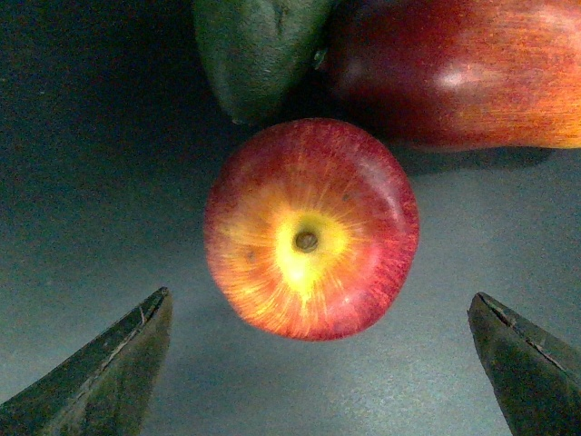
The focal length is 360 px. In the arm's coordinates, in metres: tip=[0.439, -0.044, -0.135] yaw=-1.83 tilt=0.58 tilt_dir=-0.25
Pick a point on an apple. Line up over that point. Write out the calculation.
Apple: pixel (310, 230)
Where the gripper would land: (315, 297)
Error right in the image ≈ -0.001 m
Error up in the image ≈ 0.020 m
Image right, in the arm's axes = (cos(yaw), sin(yaw)) = (cos(-1.83), sin(-1.83)) = (-0.256, -0.967)
Image up, in the arm's axes = (-sin(yaw), cos(yaw)) = (0.967, -0.256)
Move = error right × image right + error up × image up = -0.001 × (-0.256, -0.967) + 0.020 × (0.967, -0.256) = (0.020, -0.004) m
Target = tip + move = (0.439, -0.044) + (0.020, -0.004) = (0.459, -0.048) m
Length of the move = √(0.020² + (-0.004)²) = 0.02040 m
Lined up before moving (within 0.02 m)? 0.02040 ≥ 0.02, so no
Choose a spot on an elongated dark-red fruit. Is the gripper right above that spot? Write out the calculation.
Elongated dark-red fruit: pixel (463, 74)
Where the gripper would land: (315, 297)
Error right in the image ≈ 0.047 m
Error up in the image ≈ 0.071 m
Image right, in the arm's axes = (cos(yaw), sin(yaw)) = (cos(-1.83), sin(-1.83)) = (-0.256, -0.967)
Image up, in the arm's axes = (-sin(yaw), cos(yaw)) = (0.967, -0.256)
Move = error right × image right + error up × image up = 0.047 × (-0.256, -0.967) + 0.071 × (0.967, -0.256) = (0.057, -0.064) m
Target = tip + move = (0.439, -0.044) + (0.057, -0.064) = (0.496, -0.108) m
Length of the move = √(0.057² + (-0.064)²) = 0.086 m
Lined up (within 0.02 m)? 0.086 ≥ 0.02, so no
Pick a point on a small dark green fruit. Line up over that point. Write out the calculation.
Small dark green fruit: pixel (259, 54)
Where the gripper would land: (315, 297)
Error right in the image ≈ -0.020 m
Error up in the image ≈ 0.082 m
Image right, in the arm's axes = (cos(yaw), sin(yaw)) = (cos(-1.83), sin(-1.83)) = (-0.256, -0.967)
Image up, in the arm's axes = (-sin(yaw), cos(yaw)) = (0.967, -0.256)
Move = error right × image right + error up × image up = -0.020 × (-0.256, -0.967) + 0.082 × (0.967, -0.256) = (0.084, -0.002) m
Target = tip + move = (0.439, -0.044) + (0.084, -0.002) = (0.523, -0.046) m
Length of the move = √(0.084² + (-0.002)²) = 0.084 m
Lined up before moving (within 0.02 m)? 0.084 ≥ 0.02, so no
